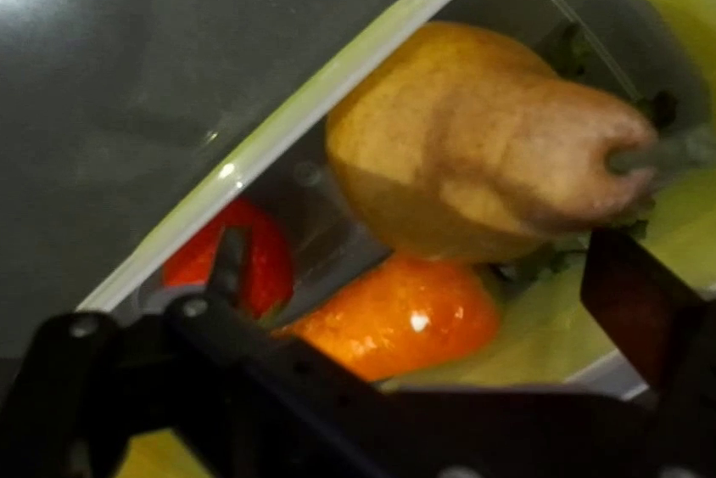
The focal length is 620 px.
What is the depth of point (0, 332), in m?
0.261
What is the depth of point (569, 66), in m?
0.191
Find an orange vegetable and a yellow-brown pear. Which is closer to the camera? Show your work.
Orange vegetable: at (410, 318), depth ≈ 18.7 cm
Yellow-brown pear: at (470, 140), depth ≈ 14.8 cm
Depths: 14.8 < 18.7
Answer: yellow-brown pear
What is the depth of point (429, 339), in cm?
18.7
